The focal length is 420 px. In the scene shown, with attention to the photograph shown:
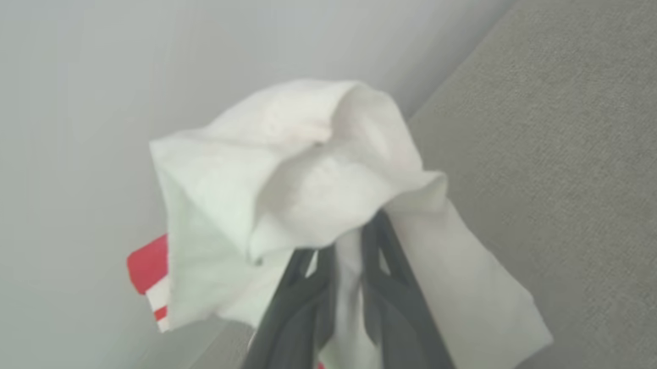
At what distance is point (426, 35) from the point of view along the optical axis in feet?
1.76

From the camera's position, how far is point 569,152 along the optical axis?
1.024ft

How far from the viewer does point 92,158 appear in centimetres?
37.0

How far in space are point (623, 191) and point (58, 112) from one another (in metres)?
0.43

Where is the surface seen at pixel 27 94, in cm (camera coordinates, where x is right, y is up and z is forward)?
(-22.1, 6.6, 31.7)

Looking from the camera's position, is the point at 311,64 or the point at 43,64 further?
the point at 311,64

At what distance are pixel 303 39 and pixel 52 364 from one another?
44.4cm

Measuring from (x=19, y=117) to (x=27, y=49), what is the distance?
5.2cm

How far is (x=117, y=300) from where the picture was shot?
468mm

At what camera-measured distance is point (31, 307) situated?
411 mm

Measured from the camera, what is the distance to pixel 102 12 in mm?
316

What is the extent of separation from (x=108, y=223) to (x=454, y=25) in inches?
19.05

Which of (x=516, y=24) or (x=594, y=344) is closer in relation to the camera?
(x=594, y=344)

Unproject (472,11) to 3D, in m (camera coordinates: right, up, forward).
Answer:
(0.200, 0.242, 0.564)

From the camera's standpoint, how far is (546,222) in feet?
0.96

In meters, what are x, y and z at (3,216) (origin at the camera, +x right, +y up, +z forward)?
(-0.266, -0.026, 0.351)

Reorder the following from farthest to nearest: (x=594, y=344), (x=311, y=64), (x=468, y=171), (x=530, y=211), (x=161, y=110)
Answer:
(x=311, y=64), (x=161, y=110), (x=468, y=171), (x=530, y=211), (x=594, y=344)

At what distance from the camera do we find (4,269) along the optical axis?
1.233 ft

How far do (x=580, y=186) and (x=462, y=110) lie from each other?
0.423 feet

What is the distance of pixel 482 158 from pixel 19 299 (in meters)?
0.44

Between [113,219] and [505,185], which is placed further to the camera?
[113,219]

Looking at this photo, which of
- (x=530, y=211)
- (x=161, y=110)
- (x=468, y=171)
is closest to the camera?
(x=530, y=211)

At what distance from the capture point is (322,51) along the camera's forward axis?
1.478ft
